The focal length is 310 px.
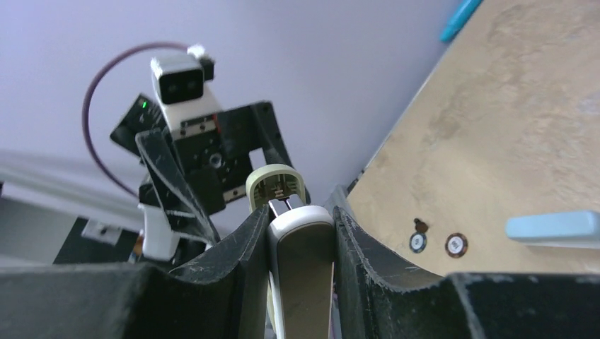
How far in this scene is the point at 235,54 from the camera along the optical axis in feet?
2.234

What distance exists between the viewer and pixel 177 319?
0.030 metres

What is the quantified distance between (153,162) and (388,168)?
55.7cm

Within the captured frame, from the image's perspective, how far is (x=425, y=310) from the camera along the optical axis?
0.030 metres

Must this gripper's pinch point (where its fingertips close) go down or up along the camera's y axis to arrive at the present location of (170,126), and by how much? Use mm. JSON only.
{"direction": "up", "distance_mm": 74}

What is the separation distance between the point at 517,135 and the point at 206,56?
1.464 feet

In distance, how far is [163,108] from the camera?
0.990ft

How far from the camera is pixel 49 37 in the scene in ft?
1.998

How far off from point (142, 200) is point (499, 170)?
0.524 meters

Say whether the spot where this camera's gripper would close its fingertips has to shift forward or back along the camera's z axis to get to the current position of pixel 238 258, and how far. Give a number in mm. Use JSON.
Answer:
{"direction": "back", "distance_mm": 70}

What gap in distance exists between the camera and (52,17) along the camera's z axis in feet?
1.945

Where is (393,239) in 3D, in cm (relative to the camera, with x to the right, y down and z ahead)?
(17.6, 13.3, 61.8)

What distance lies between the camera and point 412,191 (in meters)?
0.619

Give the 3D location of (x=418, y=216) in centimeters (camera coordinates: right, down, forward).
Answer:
(21.3, 8.1, 57.9)

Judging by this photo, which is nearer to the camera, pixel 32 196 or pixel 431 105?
pixel 431 105

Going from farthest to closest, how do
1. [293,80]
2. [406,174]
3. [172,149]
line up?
[293,80]
[406,174]
[172,149]

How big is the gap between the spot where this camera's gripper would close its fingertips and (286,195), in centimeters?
1.7

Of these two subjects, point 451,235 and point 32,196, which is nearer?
point 451,235

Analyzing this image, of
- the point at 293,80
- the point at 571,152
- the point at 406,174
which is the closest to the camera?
the point at 571,152

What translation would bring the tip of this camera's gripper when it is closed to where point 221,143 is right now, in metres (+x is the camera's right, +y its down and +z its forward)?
(-0.087, -0.059, 0.177)

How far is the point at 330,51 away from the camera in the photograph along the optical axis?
2.310 feet

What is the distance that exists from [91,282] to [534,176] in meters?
0.506

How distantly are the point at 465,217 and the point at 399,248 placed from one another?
151 millimetres

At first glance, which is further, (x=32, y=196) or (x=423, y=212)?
(x=32, y=196)

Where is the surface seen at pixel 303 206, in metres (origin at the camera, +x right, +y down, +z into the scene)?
(-0.001, 0.014, 0.134)

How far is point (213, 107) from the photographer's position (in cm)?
32.6

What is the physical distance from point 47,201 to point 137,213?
22.7 centimetres
